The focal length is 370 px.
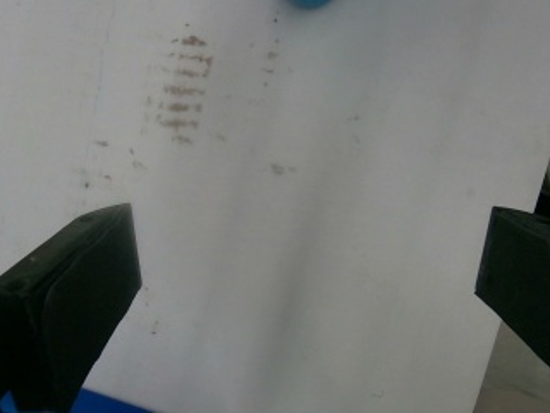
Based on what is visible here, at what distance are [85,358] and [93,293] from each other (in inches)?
0.48

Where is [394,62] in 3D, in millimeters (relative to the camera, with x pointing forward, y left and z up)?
(238, -76, 91)

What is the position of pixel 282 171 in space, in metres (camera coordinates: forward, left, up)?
(0.248, -0.005, 0.023)

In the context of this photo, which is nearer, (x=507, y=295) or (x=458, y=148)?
(x=507, y=295)

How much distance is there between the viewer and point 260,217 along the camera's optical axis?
0.826 feet

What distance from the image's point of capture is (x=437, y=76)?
23.5 cm

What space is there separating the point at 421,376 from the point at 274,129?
18.9 centimetres

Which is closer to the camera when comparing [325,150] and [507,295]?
[507,295]

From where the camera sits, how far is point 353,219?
0.245 m

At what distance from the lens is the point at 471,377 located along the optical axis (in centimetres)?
24.3

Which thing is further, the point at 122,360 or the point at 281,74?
the point at 122,360

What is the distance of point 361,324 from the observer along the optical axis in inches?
9.77

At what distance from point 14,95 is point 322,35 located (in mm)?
223

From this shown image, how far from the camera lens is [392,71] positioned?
0.781ft

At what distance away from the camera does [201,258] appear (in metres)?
0.257

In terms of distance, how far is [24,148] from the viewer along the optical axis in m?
0.268

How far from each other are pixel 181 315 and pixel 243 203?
0.297 ft
